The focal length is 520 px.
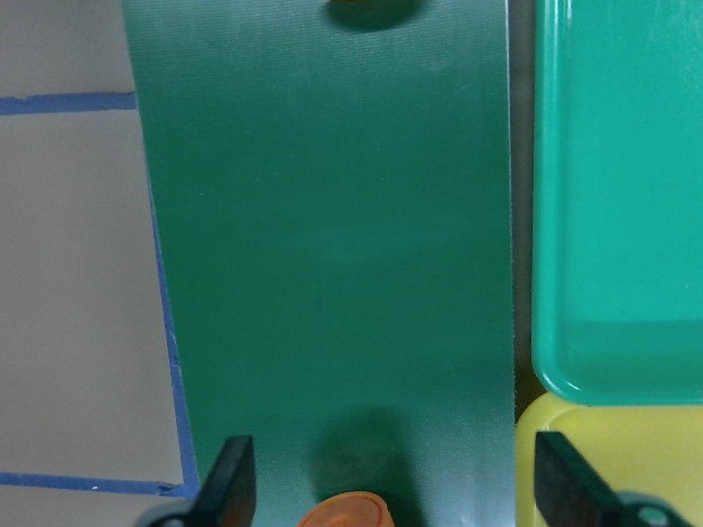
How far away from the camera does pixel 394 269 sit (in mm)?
218

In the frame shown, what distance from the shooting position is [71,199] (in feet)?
0.98

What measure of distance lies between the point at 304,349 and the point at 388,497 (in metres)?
0.08

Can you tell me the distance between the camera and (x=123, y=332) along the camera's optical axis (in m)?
0.32

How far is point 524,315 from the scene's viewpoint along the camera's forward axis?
0.27m

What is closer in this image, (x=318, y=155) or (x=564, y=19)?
(x=318, y=155)

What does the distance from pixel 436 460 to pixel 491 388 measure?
0.04 m

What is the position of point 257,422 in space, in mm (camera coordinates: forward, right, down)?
(244, -44, 74)

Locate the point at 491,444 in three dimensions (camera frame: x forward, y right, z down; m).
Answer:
(0.231, 0.063, 0.081)

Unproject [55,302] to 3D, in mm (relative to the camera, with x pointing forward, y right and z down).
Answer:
(317, -180, 24)

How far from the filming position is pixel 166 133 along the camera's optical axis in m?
0.21

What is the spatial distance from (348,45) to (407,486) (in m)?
0.20

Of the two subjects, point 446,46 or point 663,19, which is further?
point 663,19

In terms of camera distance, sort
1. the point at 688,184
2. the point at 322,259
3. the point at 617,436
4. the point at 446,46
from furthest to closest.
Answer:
the point at 617,436 > the point at 688,184 > the point at 322,259 > the point at 446,46

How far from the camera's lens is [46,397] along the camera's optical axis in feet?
1.10

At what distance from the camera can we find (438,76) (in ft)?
0.65

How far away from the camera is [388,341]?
0.743 ft

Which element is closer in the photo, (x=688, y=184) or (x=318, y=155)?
(x=318, y=155)

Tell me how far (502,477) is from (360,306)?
102mm

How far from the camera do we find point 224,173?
8.55 inches

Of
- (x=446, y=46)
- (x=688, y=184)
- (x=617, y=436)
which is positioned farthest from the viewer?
(x=617, y=436)

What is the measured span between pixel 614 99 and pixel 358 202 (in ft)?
0.46

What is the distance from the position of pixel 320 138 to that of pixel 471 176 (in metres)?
0.06
